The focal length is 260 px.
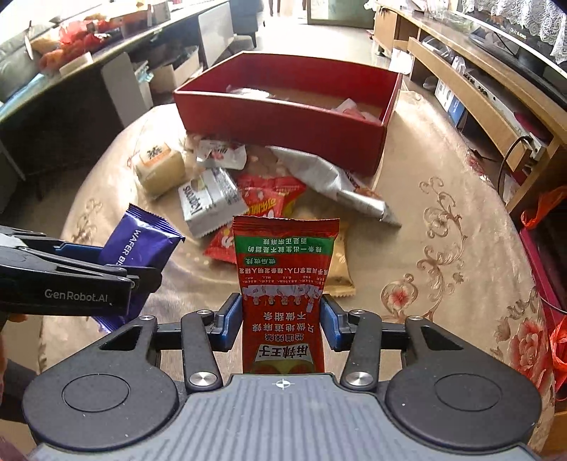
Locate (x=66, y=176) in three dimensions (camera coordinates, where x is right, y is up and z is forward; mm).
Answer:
(-684, 209, 610)

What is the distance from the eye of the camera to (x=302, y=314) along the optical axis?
5.05 inches

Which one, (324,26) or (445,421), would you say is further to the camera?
(324,26)

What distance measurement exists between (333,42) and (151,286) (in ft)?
6.48

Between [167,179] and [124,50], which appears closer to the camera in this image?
[167,179]

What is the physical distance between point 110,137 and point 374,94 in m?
0.59

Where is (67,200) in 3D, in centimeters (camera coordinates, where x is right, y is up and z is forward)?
(-62.7, 12.1, 57.3)

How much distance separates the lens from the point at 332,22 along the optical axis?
1839 millimetres

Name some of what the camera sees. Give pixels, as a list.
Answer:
- gold sachet (337,270)

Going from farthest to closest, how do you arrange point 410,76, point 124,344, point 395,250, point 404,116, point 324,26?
point 324,26 > point 410,76 > point 404,116 > point 395,250 > point 124,344

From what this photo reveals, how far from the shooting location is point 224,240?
23.8cm

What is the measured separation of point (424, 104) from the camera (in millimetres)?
368

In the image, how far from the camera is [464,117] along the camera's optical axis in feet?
1.81

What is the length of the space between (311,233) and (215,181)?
15.8 centimetres

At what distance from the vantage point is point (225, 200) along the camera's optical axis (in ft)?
0.78

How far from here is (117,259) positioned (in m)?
0.18

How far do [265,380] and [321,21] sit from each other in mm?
2795

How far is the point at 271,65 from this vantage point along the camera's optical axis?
0.38 metres
